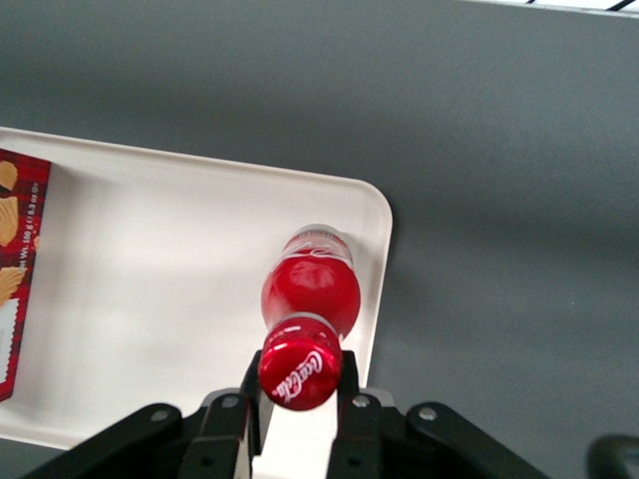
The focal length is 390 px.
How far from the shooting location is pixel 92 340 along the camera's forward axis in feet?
1.111

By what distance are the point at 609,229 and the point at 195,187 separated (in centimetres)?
35.5

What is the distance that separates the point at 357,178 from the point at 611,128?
0.217 m

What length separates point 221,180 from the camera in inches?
13.11

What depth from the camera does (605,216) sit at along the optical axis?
321mm

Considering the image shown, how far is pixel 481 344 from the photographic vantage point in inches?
12.80

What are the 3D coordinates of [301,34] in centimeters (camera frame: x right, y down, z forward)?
(-2.0, -17.8, 33.0)

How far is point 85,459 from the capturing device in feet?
0.282

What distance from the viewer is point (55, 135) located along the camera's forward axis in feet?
1.093

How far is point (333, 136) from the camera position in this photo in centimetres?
33.0

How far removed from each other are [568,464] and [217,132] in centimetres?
41.3

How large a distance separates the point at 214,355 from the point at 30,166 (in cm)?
21.9

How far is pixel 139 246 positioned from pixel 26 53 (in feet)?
0.659

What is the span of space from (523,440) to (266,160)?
12.80 inches

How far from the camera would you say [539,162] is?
0.323 meters

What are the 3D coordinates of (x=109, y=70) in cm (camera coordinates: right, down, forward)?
(-19.0, -15.0, 33.7)

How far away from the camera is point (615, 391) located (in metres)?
0.321

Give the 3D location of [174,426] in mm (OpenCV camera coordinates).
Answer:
(-41, 51, 104)
